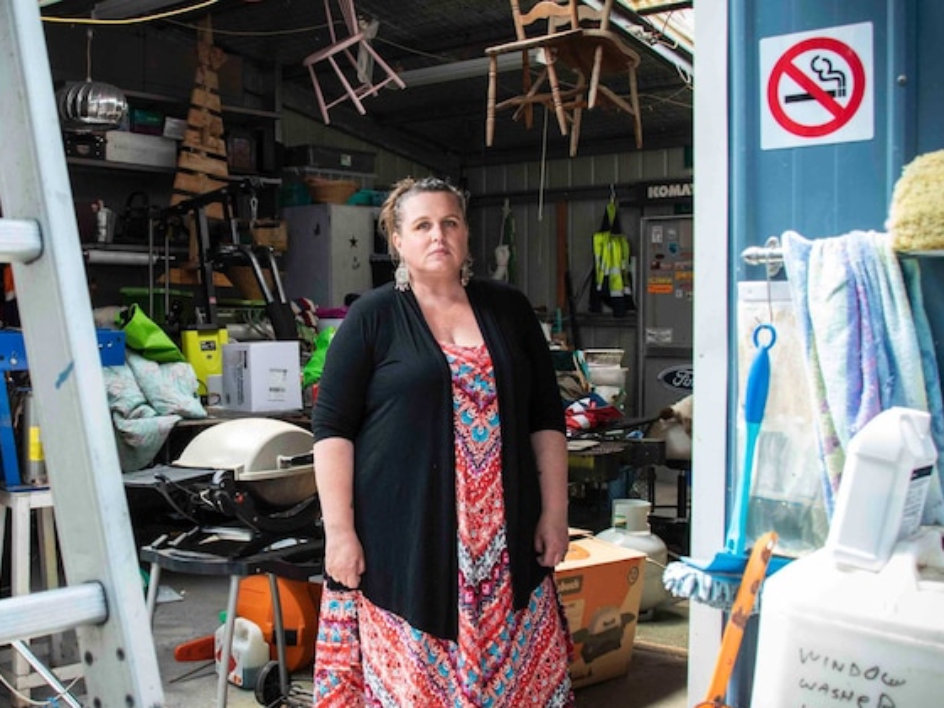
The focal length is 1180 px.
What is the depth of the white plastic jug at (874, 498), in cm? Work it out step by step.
Opposite edges: (905, 408), (863, 569)
Actual span ≈ 22.7 cm
Span in pixels = √((905 - 863)² + (569 - 408)²) = 166 px
Distance = focal length · actual span / span in pixels = 1180 · 22.7 / 166 = 161.4 cm
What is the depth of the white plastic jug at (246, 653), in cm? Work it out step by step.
Opposite edges: (242, 617), (242, 688)
Actual span ≈ 25.9 cm
Span in pixels = 688 - 617 = 71 px
Distance = focal length · actual span / span in pixels = 1180 · 25.9 / 71 = 430.5 cm
